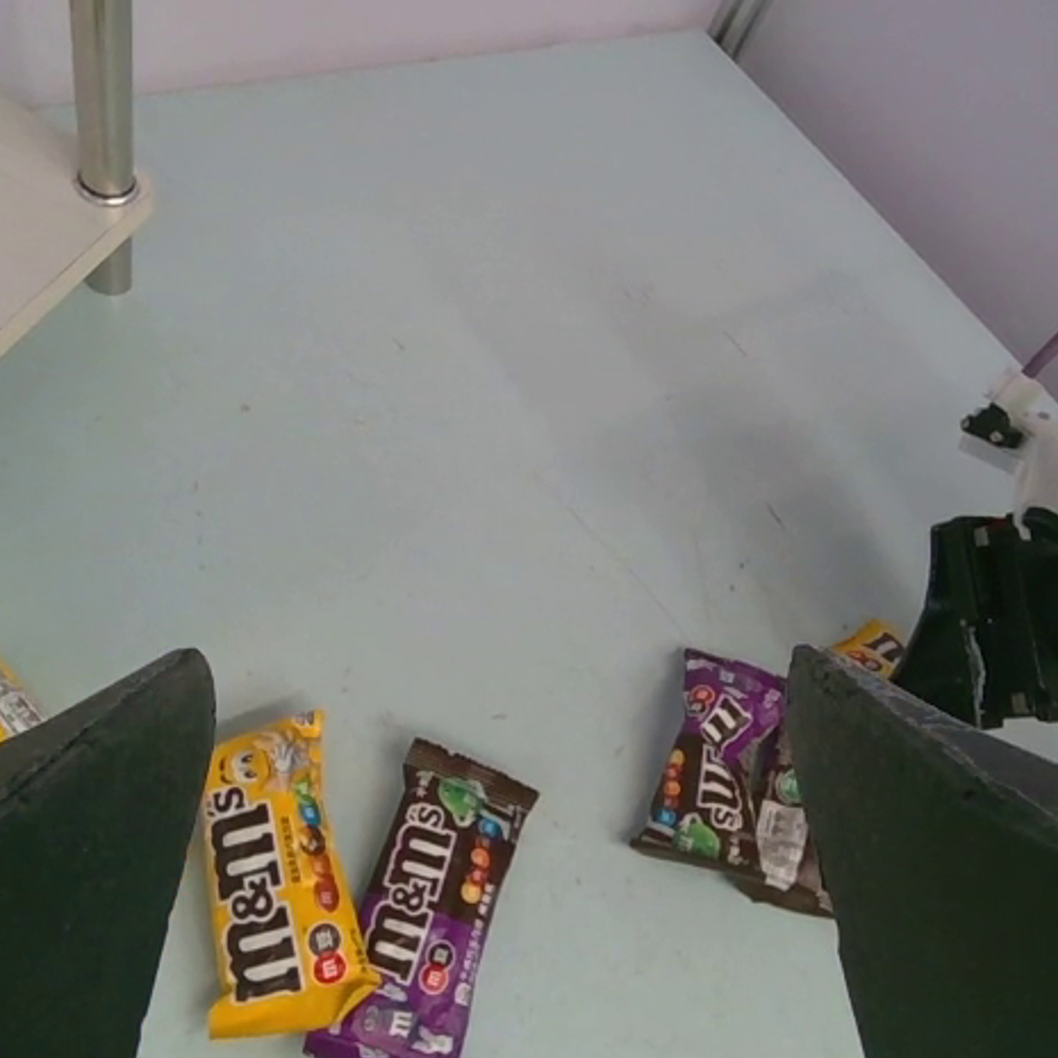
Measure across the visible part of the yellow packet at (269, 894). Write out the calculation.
True span ~ 11.4 cm
Edges: (236, 740), (299, 1031)
Span in pixels = sqrt((299 - 236)**2 + (1031 - 740)**2) = 298 px
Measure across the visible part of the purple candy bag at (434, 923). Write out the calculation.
True span ~ 5.2 cm
Edges: (365, 899), (483, 941)
Span in pixels = sqrt((483 - 365)**2 + (941 - 899)**2) = 125 px
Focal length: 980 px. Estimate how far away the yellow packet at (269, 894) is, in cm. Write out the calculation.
Depth = focal length * true span / span in pixels = 980 * 11.4 / 298 = 37.5 cm
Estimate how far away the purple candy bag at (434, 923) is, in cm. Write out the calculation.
Depth = focal length * true span / span in pixels = 980 * 5.2 / 125 = 40.8 cm
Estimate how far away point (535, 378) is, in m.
0.599
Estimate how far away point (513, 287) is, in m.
0.634
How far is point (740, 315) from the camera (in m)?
0.690
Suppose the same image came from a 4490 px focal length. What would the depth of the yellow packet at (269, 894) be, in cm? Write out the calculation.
Depth = focal length * true span / span in pixels = 4490 * 11.4 / 298 = 171.8 cm
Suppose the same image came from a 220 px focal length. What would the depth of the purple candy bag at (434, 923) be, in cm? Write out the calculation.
Depth = focal length * true span / span in pixels = 220 * 5.2 / 125 = 9.2 cm
